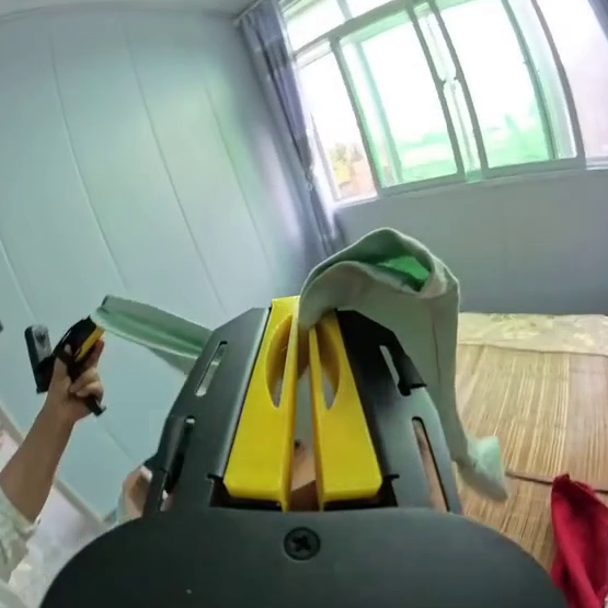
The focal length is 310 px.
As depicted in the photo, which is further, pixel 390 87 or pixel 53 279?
pixel 390 87

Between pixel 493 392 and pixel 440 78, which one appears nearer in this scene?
pixel 493 392

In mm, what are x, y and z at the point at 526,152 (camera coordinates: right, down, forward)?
(1845, -1274, 1972)

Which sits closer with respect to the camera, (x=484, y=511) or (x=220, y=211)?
(x=484, y=511)

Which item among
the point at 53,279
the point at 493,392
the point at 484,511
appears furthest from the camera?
the point at 53,279

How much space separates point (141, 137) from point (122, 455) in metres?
2.669

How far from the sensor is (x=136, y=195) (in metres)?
2.173

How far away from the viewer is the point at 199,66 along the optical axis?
2409 mm

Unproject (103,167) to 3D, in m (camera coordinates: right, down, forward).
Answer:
(-1.549, -1.065, 1.942)

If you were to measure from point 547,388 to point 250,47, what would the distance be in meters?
4.055

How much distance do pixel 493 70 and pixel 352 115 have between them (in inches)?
58.31

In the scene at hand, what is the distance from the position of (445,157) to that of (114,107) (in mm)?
2905

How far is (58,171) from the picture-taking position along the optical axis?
5.549ft

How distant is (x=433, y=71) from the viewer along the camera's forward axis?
2115mm

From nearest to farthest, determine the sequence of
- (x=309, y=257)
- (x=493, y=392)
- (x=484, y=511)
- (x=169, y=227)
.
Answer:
1. (x=484, y=511)
2. (x=493, y=392)
3. (x=169, y=227)
4. (x=309, y=257)

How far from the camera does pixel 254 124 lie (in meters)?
2.942

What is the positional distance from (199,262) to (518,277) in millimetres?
2903

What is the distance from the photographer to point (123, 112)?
6.507 ft

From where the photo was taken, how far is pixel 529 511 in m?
0.690

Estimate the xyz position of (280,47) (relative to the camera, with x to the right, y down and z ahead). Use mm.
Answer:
(-251, -2723, 2597)

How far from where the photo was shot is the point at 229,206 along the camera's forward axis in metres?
2.821

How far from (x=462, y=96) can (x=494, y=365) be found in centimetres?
223.5

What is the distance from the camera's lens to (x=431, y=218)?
271.1 centimetres
